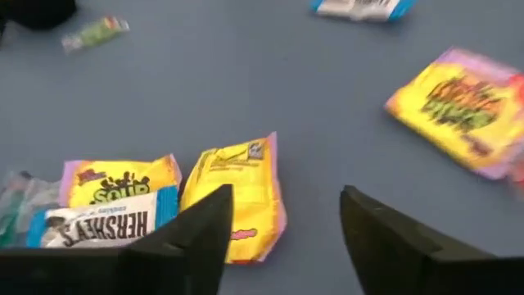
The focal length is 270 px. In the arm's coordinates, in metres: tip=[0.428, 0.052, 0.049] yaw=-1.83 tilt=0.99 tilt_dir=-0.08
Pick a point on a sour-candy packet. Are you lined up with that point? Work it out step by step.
Sour-candy packet: pixel (119, 180)
Where the gripper would land, going straight down: (306, 233)
Error right in the image ≈ -0.118 m
Error up in the image ≈ 0.035 m
Image right, in the arm's axes = (cos(yaw), sin(yaw)) = (cos(-1.83), sin(-1.83)) = (-0.256, -0.967)
Image up, in the arm's axes = (-sin(yaw), cos(yaw)) = (0.967, -0.256)
Move = error right * image right + error up * image up = -0.118 * (-0.256, -0.967) + 0.035 * (0.967, -0.256) = (0.064, 0.105) m
Goal = tip + move = (0.428, 0.052) + (0.064, 0.105) = (0.492, 0.157) m
Distance to move = sqrt(0.064^2 + 0.105^2) = 0.123 m
Lined up (within 0.02 m)? 0.123 >= 0.02, so no
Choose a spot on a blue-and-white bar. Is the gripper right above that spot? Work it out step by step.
Blue-and-white bar: pixel (97, 225)
Where the gripper would land, going straight down: (306, 233)
Error right in the image ≈ -0.119 m
Error up in the image ≈ 0.004 m
Image right, in the arm's axes = (cos(yaw), sin(yaw)) = (cos(-1.83), sin(-1.83)) = (-0.256, -0.967)
Image up, in the arm's axes = (-sin(yaw), cos(yaw)) = (0.967, -0.256)
Move = error right * image right + error up * image up = -0.119 * (-0.256, -0.967) + 0.004 * (0.967, -0.256) = (0.034, 0.114) m
Goal = tip + move = (0.428, 0.052) + (0.034, 0.114) = (0.462, 0.166) m
Distance to move = sqrt(0.034^2 + 0.114^2) = 0.119 m
Lined up (within 0.02 m)? 0.119 >= 0.02, so no
